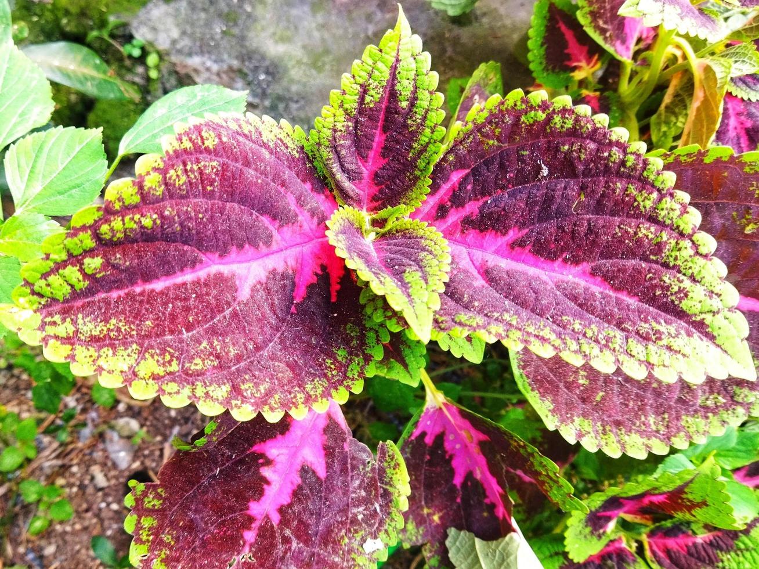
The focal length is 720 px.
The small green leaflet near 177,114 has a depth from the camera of 246 millimetres.
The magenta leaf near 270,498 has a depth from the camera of 217 millimetres.
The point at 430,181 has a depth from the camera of 205 millimetres.
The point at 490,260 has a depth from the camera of 200 millimetres.
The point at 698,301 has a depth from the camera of 178 millimetres.
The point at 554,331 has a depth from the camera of 179 millimetres.
